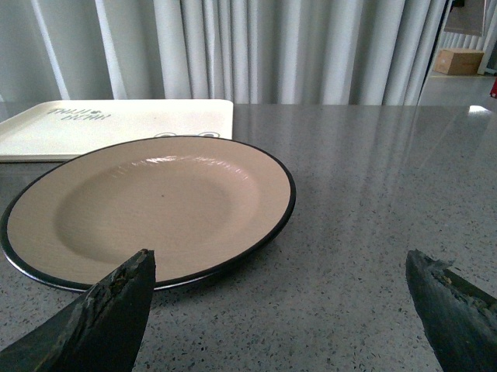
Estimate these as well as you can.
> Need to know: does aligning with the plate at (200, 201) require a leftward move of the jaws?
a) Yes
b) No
a)
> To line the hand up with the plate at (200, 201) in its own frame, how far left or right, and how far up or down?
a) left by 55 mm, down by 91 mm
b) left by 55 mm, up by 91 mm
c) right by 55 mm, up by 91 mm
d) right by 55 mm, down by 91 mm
a)
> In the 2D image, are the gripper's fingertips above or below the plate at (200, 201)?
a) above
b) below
b)
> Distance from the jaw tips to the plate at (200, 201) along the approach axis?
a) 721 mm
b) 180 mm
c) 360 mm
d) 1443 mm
b)
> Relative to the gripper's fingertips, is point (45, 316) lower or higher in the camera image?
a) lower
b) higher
a)
